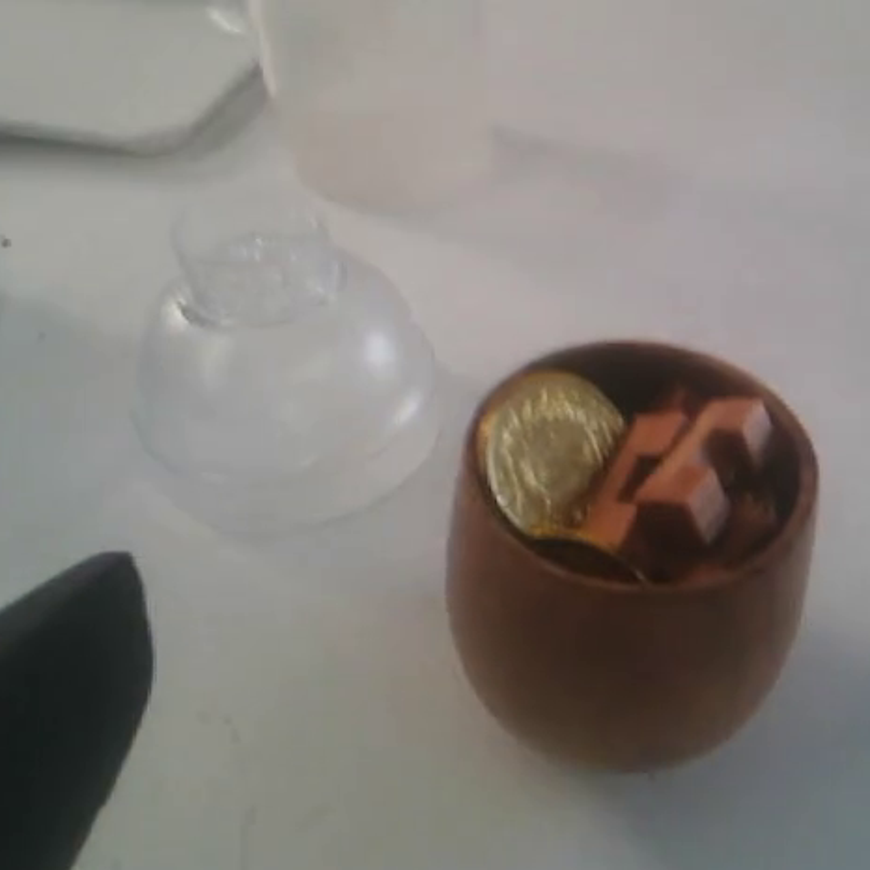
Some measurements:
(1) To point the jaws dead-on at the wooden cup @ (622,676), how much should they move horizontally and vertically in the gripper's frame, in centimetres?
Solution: You'd move 2 cm to the right and 3 cm down.
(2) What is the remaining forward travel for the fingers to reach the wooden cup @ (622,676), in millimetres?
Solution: Estimated 34 mm.
